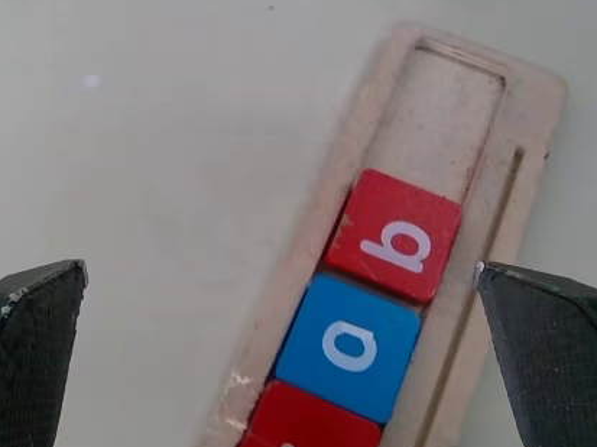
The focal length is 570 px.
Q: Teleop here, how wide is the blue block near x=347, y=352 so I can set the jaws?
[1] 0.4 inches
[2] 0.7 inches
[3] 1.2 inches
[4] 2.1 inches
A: [3]
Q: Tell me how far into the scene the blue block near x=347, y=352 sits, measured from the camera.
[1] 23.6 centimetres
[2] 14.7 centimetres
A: [2]
